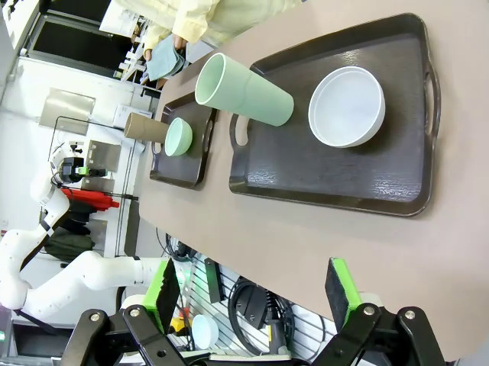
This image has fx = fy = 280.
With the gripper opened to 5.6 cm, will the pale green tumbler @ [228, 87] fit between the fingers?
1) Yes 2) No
2) No

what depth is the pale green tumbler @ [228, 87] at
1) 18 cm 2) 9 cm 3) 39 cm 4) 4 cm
3) 39 cm

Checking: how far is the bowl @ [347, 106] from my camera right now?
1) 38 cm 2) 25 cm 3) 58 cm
1) 38 cm

